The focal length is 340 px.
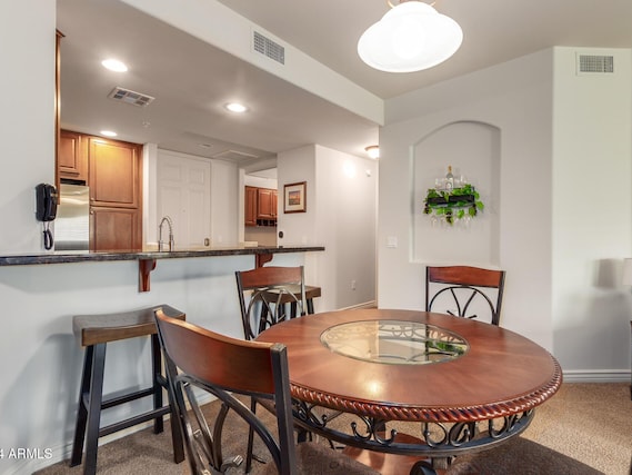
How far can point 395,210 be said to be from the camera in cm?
358

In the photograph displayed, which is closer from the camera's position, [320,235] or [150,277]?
[150,277]

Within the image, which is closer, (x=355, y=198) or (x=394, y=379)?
(x=394, y=379)

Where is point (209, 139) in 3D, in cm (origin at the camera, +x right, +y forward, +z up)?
(-138, 442, 127)

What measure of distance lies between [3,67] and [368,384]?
2.03 meters

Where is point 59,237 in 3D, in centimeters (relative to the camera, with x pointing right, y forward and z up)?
(-279, 379, 0)

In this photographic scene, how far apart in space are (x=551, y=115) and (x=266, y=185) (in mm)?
5494

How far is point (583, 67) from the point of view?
8.60ft

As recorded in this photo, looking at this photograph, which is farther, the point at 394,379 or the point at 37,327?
the point at 37,327

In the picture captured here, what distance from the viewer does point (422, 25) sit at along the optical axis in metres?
1.34

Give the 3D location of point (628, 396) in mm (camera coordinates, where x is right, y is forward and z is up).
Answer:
(2272, 2362, -1155)

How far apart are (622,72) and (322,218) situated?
10.6 ft

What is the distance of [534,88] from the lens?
2705 millimetres

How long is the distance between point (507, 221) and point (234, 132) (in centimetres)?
311

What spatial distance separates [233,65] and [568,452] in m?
3.15

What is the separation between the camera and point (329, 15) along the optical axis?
2.29m

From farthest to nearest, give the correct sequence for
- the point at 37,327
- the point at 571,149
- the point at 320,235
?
the point at 320,235
the point at 571,149
the point at 37,327

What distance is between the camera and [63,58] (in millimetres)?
2448

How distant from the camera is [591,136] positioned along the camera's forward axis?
2624 millimetres

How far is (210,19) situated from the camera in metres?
2.17

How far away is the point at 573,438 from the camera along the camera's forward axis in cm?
188

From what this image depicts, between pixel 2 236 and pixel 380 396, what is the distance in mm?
1733

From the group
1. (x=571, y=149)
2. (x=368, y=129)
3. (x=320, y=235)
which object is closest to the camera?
(x=571, y=149)
